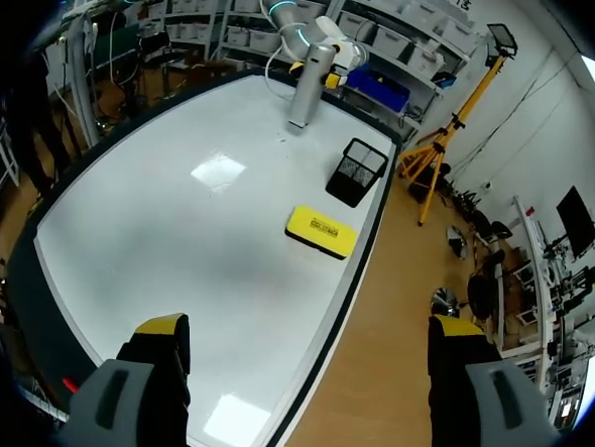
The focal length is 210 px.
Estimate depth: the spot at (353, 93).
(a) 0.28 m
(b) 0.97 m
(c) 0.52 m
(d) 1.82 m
d
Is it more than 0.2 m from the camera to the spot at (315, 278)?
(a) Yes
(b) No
a
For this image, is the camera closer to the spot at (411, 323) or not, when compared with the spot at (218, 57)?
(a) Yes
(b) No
a
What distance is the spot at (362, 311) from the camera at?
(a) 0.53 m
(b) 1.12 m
b
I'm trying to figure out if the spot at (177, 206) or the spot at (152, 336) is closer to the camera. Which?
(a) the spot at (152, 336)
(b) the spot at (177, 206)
a
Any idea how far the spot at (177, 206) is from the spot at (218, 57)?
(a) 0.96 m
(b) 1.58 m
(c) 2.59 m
c
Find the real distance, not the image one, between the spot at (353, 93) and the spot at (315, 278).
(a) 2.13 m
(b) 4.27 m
a
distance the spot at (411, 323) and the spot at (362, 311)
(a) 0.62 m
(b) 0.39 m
b
